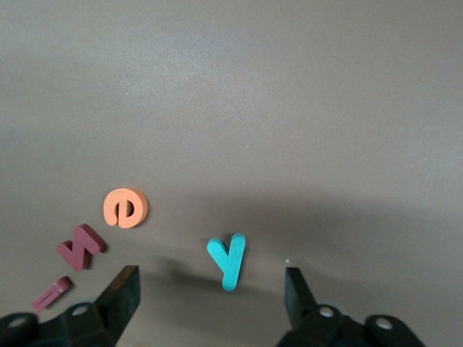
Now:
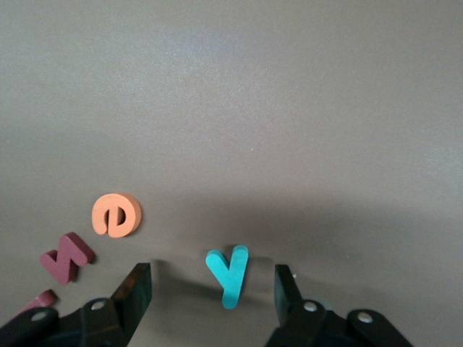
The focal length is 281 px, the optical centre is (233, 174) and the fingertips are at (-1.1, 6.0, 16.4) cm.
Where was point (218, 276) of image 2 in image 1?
[218, 261]
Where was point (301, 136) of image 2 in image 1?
[292, 134]
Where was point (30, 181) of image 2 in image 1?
[45, 178]
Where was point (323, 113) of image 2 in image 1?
[311, 113]
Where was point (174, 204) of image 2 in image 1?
[178, 197]
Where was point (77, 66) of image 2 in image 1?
[87, 73]
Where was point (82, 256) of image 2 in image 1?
[95, 246]
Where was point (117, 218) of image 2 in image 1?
[126, 211]
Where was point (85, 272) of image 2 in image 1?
[98, 260]
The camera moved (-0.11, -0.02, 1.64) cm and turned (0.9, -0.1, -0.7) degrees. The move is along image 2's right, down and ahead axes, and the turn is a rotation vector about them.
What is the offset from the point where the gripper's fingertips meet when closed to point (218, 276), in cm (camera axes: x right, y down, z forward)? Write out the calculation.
Same point in image 1: (218, 261)
Lens distortion: small
With the camera's turn undone = (218, 261) rotated by (-0.9, 0.1, 0.7) degrees = (217, 266)
Shift in y = 266 − 276 = -10 px
Pixels from centre = 266 − 174 = 92 px
Depth = (focal length × move down − pixels from centre × move ahead) ÷ shift = (281 × (-0.02) − 92 × 1.64) ÷ (-10) = (-5.62 − 150.88) ÷ (-10) = -156.5 ÷ (-10) = 15.7 cm
Right of the camera = (x − centre x) × depth ÷ focal length = (218 − 233) × 15.7 ÷ 281 = -0.8 cm
Down from the camera = (y − centre y) × depth ÷ focal length = (276 − 174) × 15.7 ÷ 281 = 5.7 cm
From the fingertips = (right, down, depth) − fingertips = (-0.8, 5.7, 15.7) − (-1.1, 6.0, 16.4) = (0.3, -0.3, -0.7) cm
Is that point where the fingertips would close? yes
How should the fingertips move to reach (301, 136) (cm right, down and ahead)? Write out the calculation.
Same point in image 1: (292, 134)
Lens distortion: small
With the camera's turn undone = (292, 134) rotated by (-0.9, 0.1, 0.7) degrees = (293, 139)
Shift in x = 293 − 301 = -8 px, too small to triangulate
Estimated depth ≈ 15.4 cm
Right of the camera = (x − centre x) × depth ÷ focal length = (301 − 233) × 15.4 ÷ 281 = 3.7 cm
Down from the camera = (y − centre y) × depth ÷ focal length = (136 − 174) × 15.4 ÷ 281 = -2.1 cm
From the fingertips = (right, down, depth) − fingertips = (3.7, -2.1, 15.4) − (-1.1, 6.0, 16.4) = (4.8, -8.1, -1.0) cm
Is that point where the fingertips would close? no
